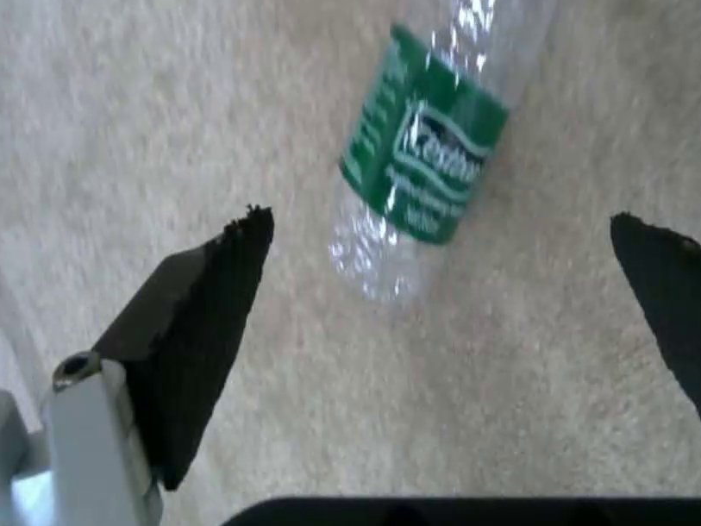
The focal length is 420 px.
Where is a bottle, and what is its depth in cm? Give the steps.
Position in the image: (428, 147)
Endpoints: (381, 65), (505, 121)
Apparent span = √((505 - 381)² + (121 - 65)²) = 136 px
True span ≈ 5.7 cm
Depth = focal length × true span / apparent span = 420 × 5.7 / 136 = 17.6 cm
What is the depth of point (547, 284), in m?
0.23
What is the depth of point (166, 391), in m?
0.08
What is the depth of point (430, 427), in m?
0.27
